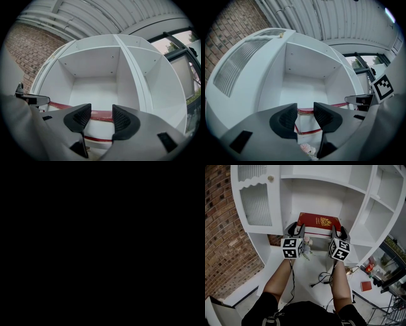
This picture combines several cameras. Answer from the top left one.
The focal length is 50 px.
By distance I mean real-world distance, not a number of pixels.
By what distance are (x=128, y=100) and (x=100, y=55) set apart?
0.25 m

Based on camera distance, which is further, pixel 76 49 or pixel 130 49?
pixel 76 49

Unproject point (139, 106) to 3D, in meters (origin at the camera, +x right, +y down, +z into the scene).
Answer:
(0.079, 0.052, 0.076)

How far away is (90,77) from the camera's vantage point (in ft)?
1.44

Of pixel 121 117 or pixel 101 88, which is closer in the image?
pixel 121 117

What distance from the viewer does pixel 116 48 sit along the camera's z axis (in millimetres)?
199

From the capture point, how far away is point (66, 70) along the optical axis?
0.34 m

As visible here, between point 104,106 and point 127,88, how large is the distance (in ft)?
0.77

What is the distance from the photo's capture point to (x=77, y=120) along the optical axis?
6.4cm

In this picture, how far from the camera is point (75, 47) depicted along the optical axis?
43.0 cm

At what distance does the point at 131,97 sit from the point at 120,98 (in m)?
0.14

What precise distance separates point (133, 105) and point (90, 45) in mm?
619

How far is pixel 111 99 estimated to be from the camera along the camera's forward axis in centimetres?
32.5

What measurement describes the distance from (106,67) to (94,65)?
90mm

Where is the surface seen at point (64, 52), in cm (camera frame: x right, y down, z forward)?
(-30.1, -23.5, 30.2)

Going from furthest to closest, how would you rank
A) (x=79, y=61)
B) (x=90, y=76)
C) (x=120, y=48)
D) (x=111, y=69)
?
(x=90, y=76) → (x=111, y=69) → (x=79, y=61) → (x=120, y=48)

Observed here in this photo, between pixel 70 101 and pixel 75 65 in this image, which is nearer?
pixel 75 65

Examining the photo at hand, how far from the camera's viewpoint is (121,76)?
0.706 feet

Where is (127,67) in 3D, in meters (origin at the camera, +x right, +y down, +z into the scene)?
(0.087, -0.045, 0.142)

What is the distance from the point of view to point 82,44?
1.485ft

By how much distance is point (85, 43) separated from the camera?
0.45m

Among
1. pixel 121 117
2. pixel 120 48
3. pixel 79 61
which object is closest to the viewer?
pixel 121 117
